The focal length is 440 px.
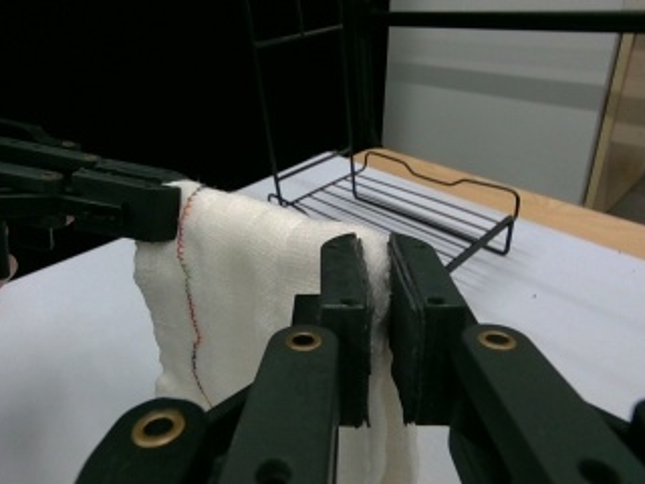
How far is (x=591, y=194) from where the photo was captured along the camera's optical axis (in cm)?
137.5

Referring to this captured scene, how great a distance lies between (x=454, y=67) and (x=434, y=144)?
31.3 centimetres

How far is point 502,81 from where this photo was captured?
4.694 ft

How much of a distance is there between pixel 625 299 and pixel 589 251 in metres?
0.065

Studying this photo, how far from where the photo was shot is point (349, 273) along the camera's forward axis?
3.44 inches

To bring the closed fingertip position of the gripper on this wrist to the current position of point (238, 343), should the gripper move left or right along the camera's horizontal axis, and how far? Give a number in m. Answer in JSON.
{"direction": "left", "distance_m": 0.042}

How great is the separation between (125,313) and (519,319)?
13.05 inches

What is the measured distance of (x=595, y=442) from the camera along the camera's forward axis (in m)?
0.047

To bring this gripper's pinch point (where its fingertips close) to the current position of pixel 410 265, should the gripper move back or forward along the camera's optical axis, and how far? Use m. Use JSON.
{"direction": "back", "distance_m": 0.021}

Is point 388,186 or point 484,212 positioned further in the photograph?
point 388,186

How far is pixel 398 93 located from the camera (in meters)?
1.785

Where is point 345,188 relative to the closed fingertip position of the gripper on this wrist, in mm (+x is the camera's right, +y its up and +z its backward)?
(18, 74, -440)

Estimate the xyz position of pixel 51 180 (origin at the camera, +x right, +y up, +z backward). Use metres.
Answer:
(-0.100, 0.023, -0.163)

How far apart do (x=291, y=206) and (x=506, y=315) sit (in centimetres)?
27.9

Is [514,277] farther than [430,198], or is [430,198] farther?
[430,198]

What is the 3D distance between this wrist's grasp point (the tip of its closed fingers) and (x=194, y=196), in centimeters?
9.4

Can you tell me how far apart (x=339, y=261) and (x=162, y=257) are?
0.372 feet

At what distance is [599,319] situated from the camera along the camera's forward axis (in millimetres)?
319

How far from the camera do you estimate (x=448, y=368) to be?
0.078 meters

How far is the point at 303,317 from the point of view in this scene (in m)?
0.088

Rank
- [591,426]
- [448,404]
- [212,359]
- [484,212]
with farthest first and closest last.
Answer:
1. [484,212]
2. [212,359]
3. [448,404]
4. [591,426]

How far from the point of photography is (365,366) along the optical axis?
0.079m

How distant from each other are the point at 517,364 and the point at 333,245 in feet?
0.168

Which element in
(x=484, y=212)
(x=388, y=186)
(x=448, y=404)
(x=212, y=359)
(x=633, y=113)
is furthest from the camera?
(x=633, y=113)

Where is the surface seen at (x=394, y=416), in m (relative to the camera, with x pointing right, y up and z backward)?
(0.017, -0.040, -0.101)

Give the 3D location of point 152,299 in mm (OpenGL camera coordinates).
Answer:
(-73, -25, -190)

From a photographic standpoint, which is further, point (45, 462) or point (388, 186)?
point (388, 186)
